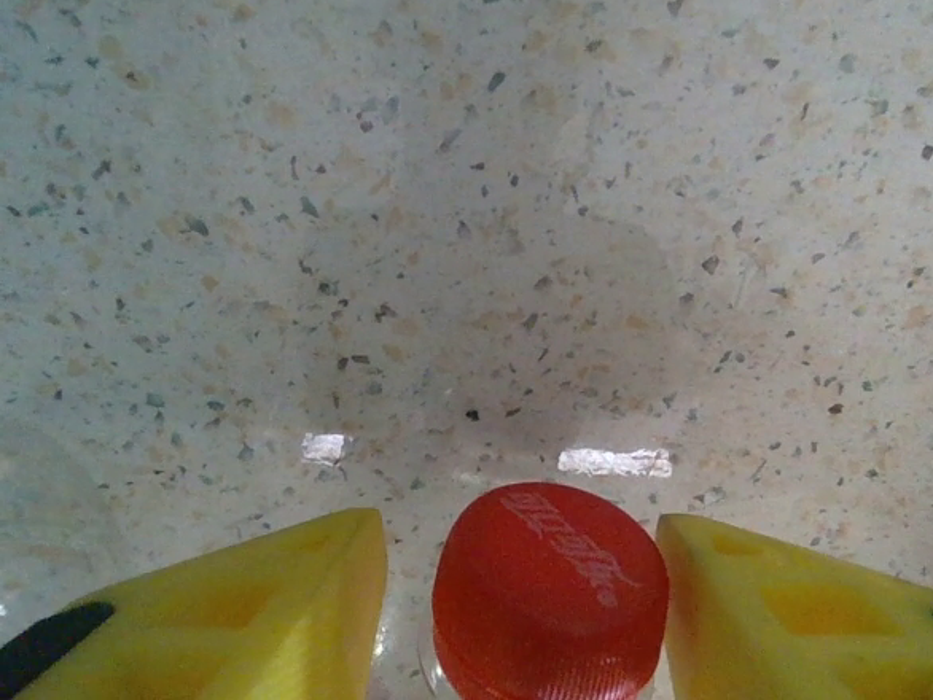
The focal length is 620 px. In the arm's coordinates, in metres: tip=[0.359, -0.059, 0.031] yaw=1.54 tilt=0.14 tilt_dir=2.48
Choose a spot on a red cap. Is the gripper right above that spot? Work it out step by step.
Red cap: pixel (550, 595)
Where the gripper would land: (517, 544)
Gap right in the picture ~ 0.002 m
Gap up in the picture ~ 0.009 m (measured parallel to the ground, though from here the point appears below the landing spot)
Picture right, in the arm's axes = (cos(yaw), sin(yaw)) = (cos(1.54), sin(1.54)) = (0.031, 1.000)
Picture up, in the arm's axes = (-sin(yaw), cos(yaw)) = (-1.000, 0.031)
Move = gap right * picture right + gap up * picture up = 0.002 * (0.031, 1.000) + 0.009 * (-1.000, 0.031) = (-0.009, 0.002) m
New position = tip + move = (0.359, -0.059) + (-0.009, 0.002) = (0.350, -0.057) m
Length of the move = sqrt((-0.009)**2 + 0.002**2) = 0.009 m
Lined up (within 0.02 m)? 0.009 < 0.02, so yes
